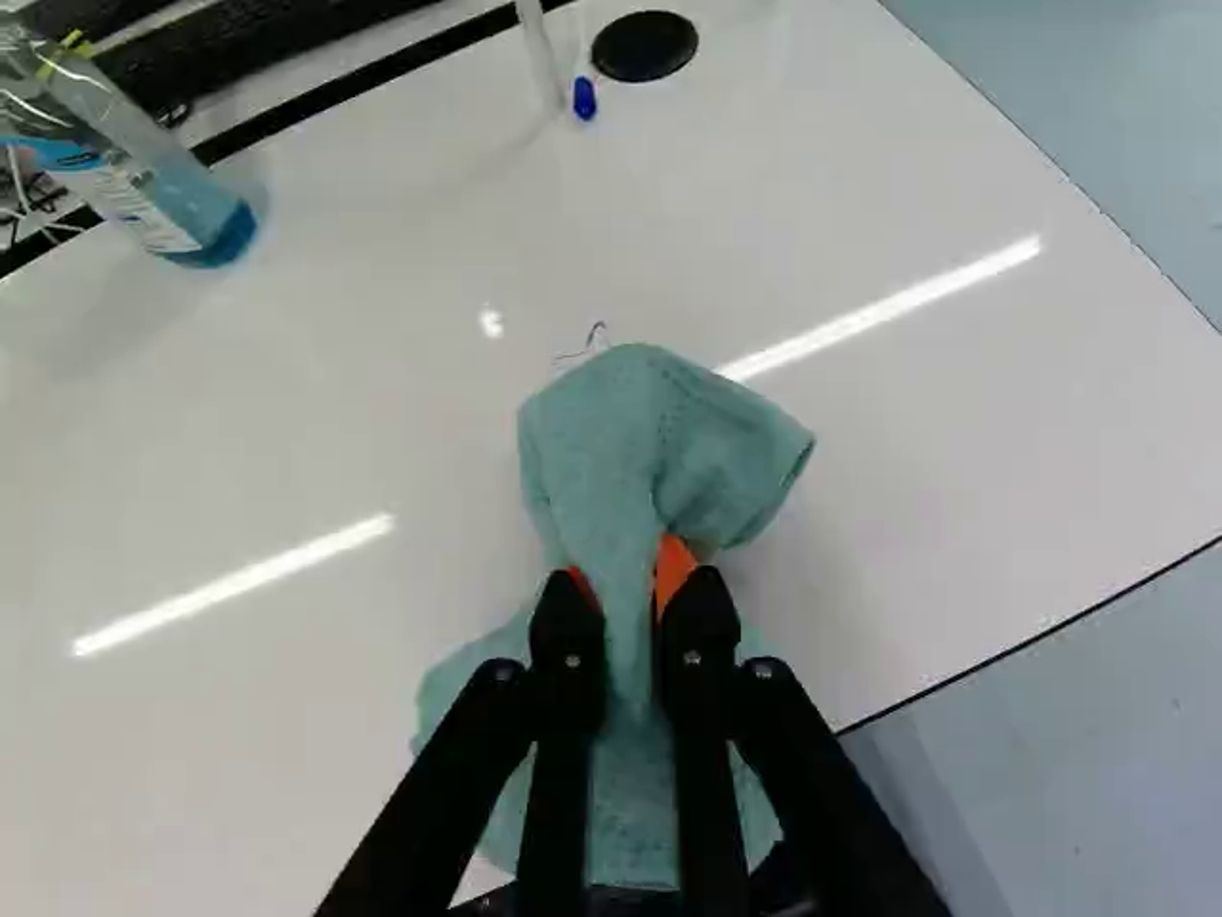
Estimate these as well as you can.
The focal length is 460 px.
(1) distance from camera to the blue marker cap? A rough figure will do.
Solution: 0.35 m
